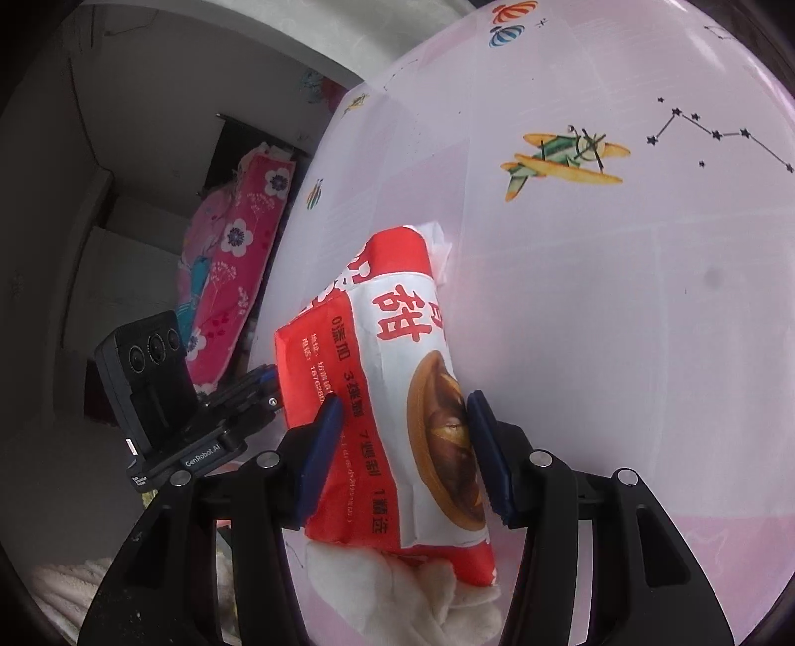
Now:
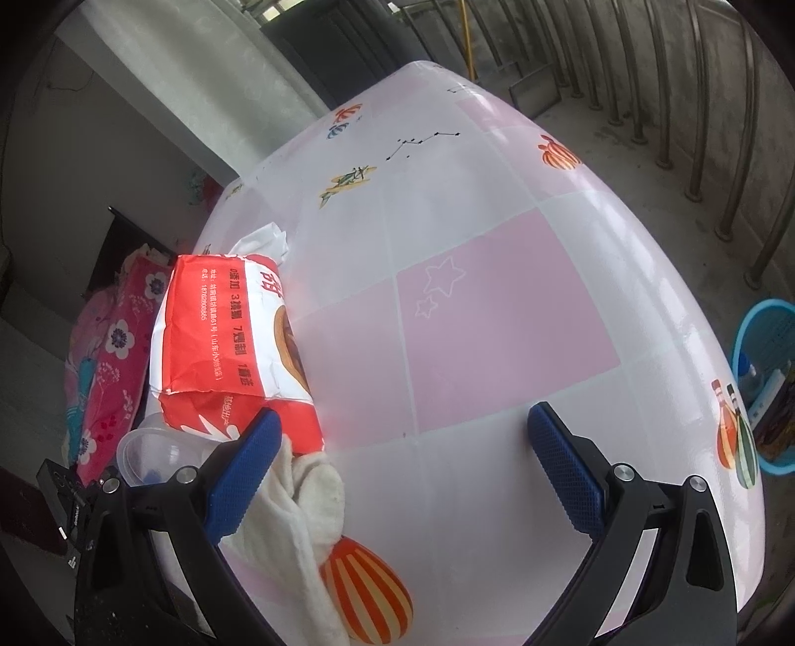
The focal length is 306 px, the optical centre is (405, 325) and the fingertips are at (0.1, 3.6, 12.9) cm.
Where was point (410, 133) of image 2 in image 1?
[685, 101]
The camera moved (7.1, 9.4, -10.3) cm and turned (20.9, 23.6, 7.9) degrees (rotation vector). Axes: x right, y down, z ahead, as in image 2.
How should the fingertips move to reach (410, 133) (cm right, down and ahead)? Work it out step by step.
Match in image 1: (685, 101)
Lens distortion: too large to triangulate
Estimated depth ≈ 26.2 cm
Right of the camera ≈ 0.4 cm
Down from the camera ≈ -19.2 cm
Offset = (right, down, depth) - fingertips = (0.4, -19.2, 26.2) - (0.1, 3.6, 12.9) = (0.3, -22.8, 13.3) cm
If I closed now, would that point be between the fingertips? no
